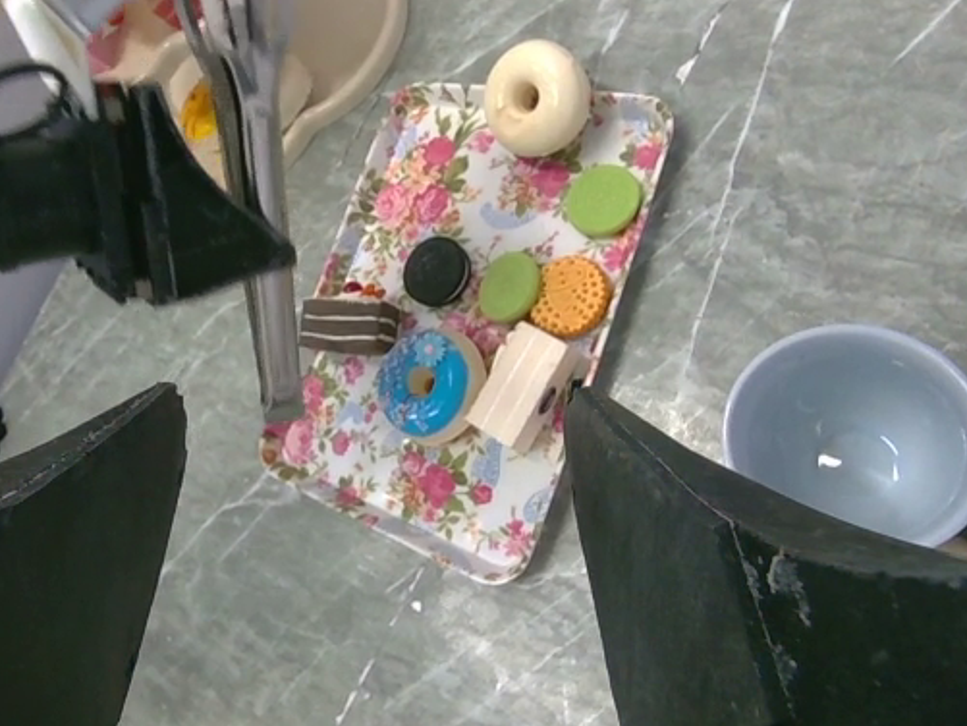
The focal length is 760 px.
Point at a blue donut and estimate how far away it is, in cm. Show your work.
Location: (427, 371)
Endpoints: (389, 420), (460, 349)
Span in pixels = √((460 − 389)² + (420 − 349)²) = 100 px
Real span ≈ 6.1 cm
Depth = focal length × real span ÷ span in pixels = 760 × 6.1 ÷ 100 = 46.4 cm
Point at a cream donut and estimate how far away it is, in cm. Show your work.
Location: (537, 91)
Endpoints: (498, 60), (576, 138)
Span in pixels = √((576 − 498)² + (138 − 60)²) = 110 px
Real span ≈ 6.9 cm
Depth = focal length × real span ÷ span in pixels = 760 × 6.9 ÷ 110 = 47.7 cm
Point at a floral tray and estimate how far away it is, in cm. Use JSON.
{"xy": [466, 501], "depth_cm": 44.7}
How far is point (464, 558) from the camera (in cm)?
43.2
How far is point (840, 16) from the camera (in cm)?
41.5
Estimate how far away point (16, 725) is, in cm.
8.5
